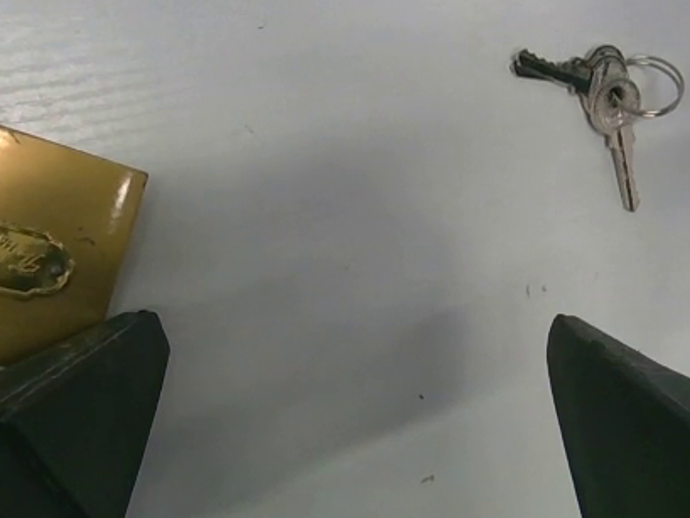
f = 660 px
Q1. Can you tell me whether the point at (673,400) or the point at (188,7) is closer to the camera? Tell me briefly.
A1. The nearer one is the point at (673,400).

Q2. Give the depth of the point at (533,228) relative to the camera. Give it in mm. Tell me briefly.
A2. Looks like 197 millimetres.

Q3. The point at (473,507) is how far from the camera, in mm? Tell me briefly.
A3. It's roughly 197 millimetres from the lens.

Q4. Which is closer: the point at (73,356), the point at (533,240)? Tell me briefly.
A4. The point at (73,356) is closer.

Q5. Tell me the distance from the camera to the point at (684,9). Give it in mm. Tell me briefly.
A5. Depth: 215 millimetres.

